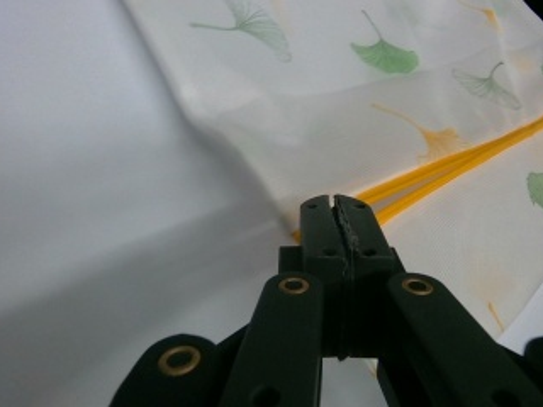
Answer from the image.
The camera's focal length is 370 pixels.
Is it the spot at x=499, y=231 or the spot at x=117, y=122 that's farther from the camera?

the spot at x=499, y=231

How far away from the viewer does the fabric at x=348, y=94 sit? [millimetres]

approx. 211 mm

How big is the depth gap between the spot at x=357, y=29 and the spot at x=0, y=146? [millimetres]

approx. 106 mm

